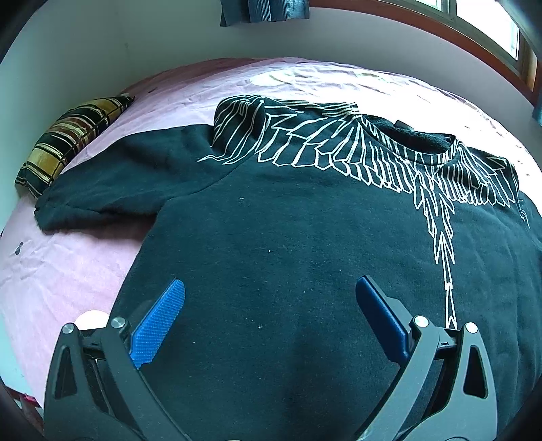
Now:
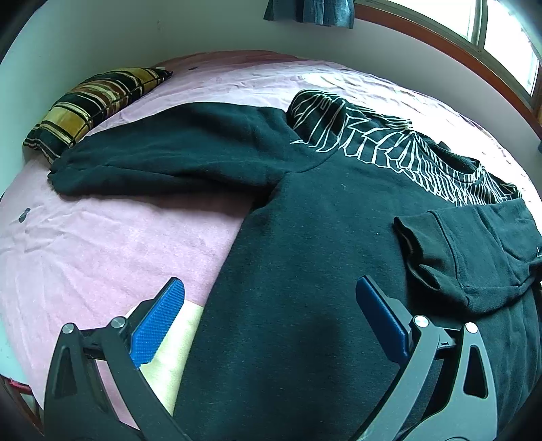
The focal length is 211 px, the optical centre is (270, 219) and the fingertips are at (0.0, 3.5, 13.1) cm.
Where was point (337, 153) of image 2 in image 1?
[249, 160]
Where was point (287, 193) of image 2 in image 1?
[165, 220]
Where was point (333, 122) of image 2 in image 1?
[253, 126]
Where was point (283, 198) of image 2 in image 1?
[159, 226]
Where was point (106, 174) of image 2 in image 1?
[65, 212]
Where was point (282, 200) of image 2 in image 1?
[158, 228]
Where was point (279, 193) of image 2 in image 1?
[157, 222]
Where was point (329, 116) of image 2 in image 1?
[248, 121]
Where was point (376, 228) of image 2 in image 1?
[269, 244]
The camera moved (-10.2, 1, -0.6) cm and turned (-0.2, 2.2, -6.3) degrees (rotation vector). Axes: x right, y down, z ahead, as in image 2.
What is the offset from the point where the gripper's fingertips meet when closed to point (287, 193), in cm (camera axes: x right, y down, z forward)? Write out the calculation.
Same point in image 1: (165, 220)
Lens distortion: small
With the camera's turn undone = (165, 220) rotated by (0.2, -2.2, 6.3) degrees = (155, 207)
Shift in x = 155 - 287 = -132 px
Pixels from centre = 155 - 270 = -115 px
Depth = (focal length · move right - pixels from centre · move ahead) / shift = (211 · (-10.2) - (-115) · (-0.6)) / (-132) = (-2152.2 - 69) / (-132) = -2221.2 / (-132) = 16.8 cm
Right of the camera = (x - centre x) · depth / focal length = (287 - 270) · 16.8 / 211 = 1.4 cm
Down from the camera = (y - centre y) · depth / focal length = (193 - 219) · 16.8 / 211 = -2.1 cm
From the fingertips = (right, down, depth) - fingertips = (1.4, -2.1, 16.8) - (0.0, 3.5, 13.1) = (1.4, -5.6, 3.7) cm
Is that point where the fingertips would close? no
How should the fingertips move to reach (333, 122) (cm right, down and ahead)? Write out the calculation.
Same point in image 1: (253, 126)
Lens distortion: too large to triangulate
Depth by eye ≈ 25.0 cm
Right of the camera ≈ 8.4 cm
Down from the camera ≈ -12.9 cm
From the fingertips = (right, down, depth) - fingertips = (8.4, -12.9, 25.0) - (0.0, 3.5, 13.1) = (8.4, -16.4, 11.9) cm
Is that point where the fingertips would close? no
